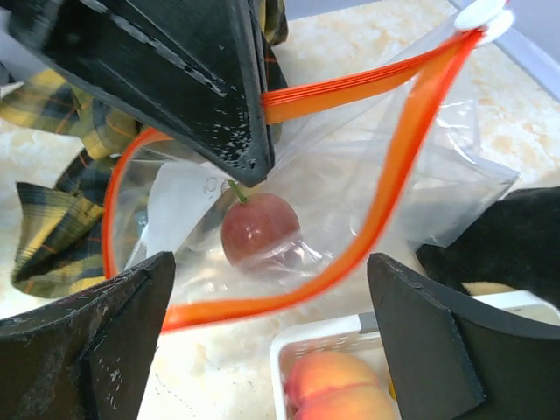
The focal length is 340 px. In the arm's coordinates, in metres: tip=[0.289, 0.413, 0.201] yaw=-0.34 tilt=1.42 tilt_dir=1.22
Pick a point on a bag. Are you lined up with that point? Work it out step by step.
Bag: pixel (370, 142)
Spot straight below the gripper: (270, 342)
Error right in the picture ≈ 0.120 m
Error up in the picture ≈ 0.230 m
Picture right, in the arm's axes = (cos(yaw), sin(yaw)) = (cos(-0.34), sin(-0.34)) = (0.943, -0.333)
Picture up, in the arm's axes = (-sin(yaw), cos(yaw)) = (0.333, 0.943)
Move = error right * picture right + error up * picture up = 0.120 * (0.943, -0.333) + 0.230 * (0.333, 0.943) = (0.190, 0.177) m
Goal = tip + move = (0.289, 0.413) + (0.190, 0.177) = (0.479, 0.590) m
Length of the move = sqrt(0.190^2 + 0.177^2) = 0.260 m
Lined up (within 0.02 m)? 0.260 >= 0.02, so no
